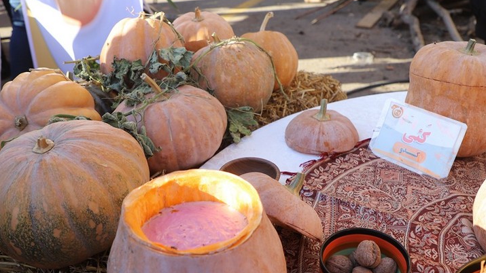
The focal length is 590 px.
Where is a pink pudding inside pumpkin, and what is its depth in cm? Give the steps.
Pixel: (194, 225)
Endpoints: (142, 230), (246, 219)
Apparent size = √((246 - 142)² + (230 - 219)²) = 105 px
True size ≈ 15.7 cm
Distance from the camera = focal length · true size / apparent size = 590 · 15.7 / 105 = 88.2 cm
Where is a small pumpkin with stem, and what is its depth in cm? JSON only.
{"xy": [464, 89], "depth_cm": 119.9}
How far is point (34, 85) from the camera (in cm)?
142.6
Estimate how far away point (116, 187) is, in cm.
110.0
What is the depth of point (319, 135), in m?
1.34
